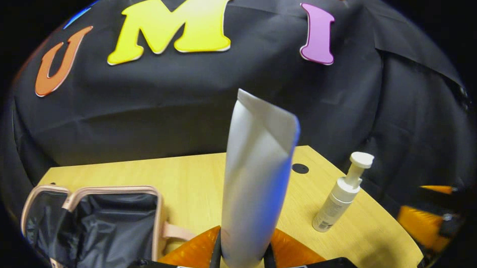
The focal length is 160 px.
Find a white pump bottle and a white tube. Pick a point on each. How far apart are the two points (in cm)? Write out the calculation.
White pump bottle: pixel (340, 196), depth ≈ 20.7 cm
White tube: pixel (254, 181), depth ≈ 7.5 cm
Difference across the image ≈ 14.9 cm
Depth difference = 20.7 - 7.5 = 13.2 cm
Distance = √(difference across the image² + depth difference²) = √(14.9² + 13.2²) = 19.9 cm
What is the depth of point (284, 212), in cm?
30.8
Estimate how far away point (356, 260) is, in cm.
19.0
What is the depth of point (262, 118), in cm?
6.9
